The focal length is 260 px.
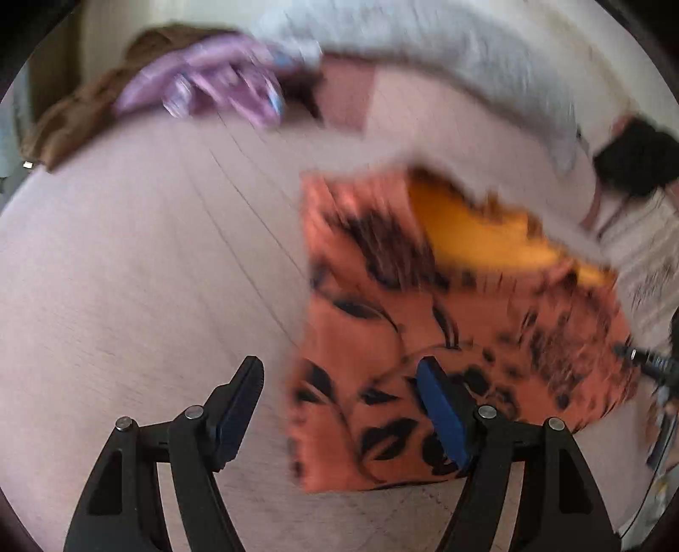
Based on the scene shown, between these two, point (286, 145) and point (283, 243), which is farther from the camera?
point (286, 145)

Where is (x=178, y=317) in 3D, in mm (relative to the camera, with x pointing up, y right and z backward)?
(-17, -93, -131)

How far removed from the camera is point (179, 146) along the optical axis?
22.6 cm

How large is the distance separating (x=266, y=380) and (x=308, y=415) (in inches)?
1.35

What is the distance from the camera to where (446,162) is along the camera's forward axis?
369 millimetres

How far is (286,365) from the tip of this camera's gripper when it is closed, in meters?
0.028

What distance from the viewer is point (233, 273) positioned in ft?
0.513

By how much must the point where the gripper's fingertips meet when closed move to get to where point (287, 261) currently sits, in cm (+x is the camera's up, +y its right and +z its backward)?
(5.2, -3.4, -4.2)

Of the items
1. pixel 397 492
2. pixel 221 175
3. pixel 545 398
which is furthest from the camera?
pixel 221 175

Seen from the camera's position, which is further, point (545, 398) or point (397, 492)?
point (545, 398)

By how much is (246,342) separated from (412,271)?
0.111 m

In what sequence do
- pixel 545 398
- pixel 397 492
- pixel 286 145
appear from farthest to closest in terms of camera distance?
pixel 286 145
pixel 545 398
pixel 397 492

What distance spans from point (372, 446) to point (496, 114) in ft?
1.614

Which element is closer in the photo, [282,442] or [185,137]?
[282,442]

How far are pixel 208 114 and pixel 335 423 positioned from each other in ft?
1.266

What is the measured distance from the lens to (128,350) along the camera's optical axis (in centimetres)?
11.0

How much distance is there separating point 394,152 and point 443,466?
36.8 centimetres

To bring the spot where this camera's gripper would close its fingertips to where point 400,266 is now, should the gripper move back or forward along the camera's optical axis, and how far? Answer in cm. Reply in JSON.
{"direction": "forward", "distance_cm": 3.4}

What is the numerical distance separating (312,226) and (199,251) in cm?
7.9

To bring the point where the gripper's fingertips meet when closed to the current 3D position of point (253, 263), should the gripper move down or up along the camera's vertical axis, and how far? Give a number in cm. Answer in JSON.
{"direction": "up", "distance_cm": 5.1}

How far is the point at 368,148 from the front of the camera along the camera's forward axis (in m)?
0.318

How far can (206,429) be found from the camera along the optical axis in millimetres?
63

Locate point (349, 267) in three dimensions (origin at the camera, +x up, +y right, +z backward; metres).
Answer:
(0.012, 0.006, -0.151)

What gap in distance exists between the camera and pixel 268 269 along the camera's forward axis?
16.4 cm

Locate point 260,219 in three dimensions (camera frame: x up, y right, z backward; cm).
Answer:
(5.3, -6.0, -18.9)

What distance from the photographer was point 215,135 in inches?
9.87

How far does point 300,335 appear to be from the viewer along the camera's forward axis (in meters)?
0.144
